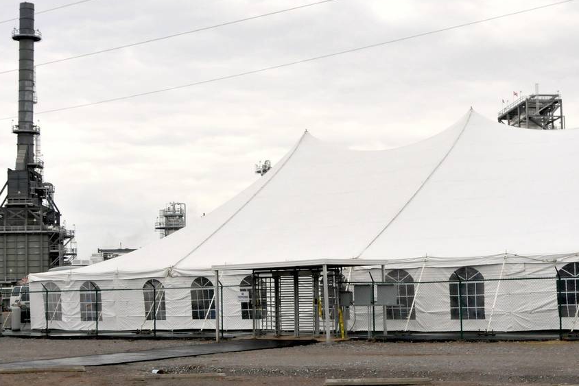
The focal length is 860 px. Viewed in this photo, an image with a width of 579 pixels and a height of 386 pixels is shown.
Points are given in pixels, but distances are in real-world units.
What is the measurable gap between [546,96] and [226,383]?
54.6 m

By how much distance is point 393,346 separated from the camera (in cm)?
1925

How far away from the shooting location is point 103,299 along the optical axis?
2763 cm

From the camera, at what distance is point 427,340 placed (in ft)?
68.0

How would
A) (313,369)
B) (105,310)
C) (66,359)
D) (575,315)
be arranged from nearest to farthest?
(313,369) < (66,359) < (575,315) < (105,310)

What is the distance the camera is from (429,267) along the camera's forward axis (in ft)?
73.8

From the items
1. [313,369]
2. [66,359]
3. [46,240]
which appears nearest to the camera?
[313,369]

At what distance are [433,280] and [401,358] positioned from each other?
6.50 metres

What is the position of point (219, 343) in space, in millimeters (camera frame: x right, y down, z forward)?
(-1748, 3773, 21632)

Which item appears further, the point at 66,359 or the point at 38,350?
the point at 38,350

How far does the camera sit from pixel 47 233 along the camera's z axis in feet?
256

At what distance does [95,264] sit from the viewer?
96.5 ft

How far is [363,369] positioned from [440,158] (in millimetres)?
13674

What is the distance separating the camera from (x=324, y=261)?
20780 mm

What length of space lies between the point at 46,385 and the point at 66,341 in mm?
11731

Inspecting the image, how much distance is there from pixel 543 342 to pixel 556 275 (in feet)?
8.44

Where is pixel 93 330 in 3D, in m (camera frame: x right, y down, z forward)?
(-6.19, 4.36, 27.16)

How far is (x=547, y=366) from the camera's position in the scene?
13.9 m

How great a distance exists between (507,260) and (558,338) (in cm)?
253

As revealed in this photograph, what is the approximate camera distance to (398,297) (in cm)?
2313

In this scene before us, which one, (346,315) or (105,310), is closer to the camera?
(346,315)

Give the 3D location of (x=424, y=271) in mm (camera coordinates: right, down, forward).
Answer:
(3539, 2061, 22594)

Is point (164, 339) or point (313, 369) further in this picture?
point (164, 339)
